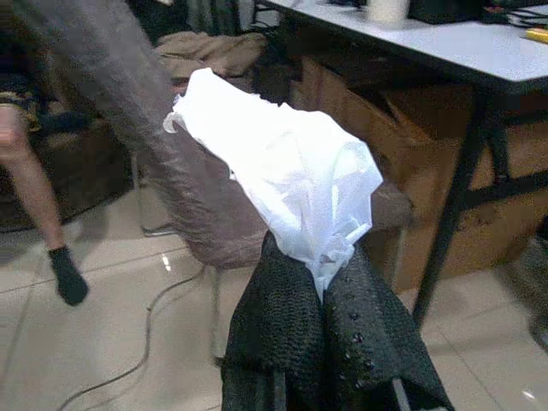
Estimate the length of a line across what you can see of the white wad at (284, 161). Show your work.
True size ~ 2.7 cm
Endpoints: (247, 195), (332, 119)
Size in pixels = sqrt((332 - 247)**2 + (195 - 119)**2) = 114 px
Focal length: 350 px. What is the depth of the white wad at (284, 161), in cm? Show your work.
Depth = focal length * true size / size in pixels = 350 * 2.7 / 114 = 8.3 cm
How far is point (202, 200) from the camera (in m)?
0.58
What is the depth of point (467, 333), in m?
0.93
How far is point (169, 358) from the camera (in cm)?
89.7
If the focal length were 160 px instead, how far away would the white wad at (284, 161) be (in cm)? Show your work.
Depth = focal length * true size / size in pixels = 160 * 2.7 / 114 = 3.8 cm
